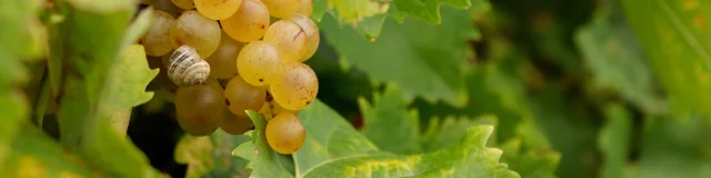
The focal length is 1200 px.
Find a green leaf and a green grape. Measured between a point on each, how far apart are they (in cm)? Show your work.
Green leaf: pixel (411, 55), depth: about 51.5 cm
Green grape: pixel (200, 107), depth: about 31.6 cm
Difference across the image: about 6.7 cm
Depth difference = 51.5 - 31.6 = 19.9 cm
Total distance = sqrt(difference across the image^2 + depth difference^2) = sqrt(6.7^2 + 19.9^2) = 21.0 cm
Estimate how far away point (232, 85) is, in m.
0.316
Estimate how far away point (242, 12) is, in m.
0.309
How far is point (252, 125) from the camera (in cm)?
33.0
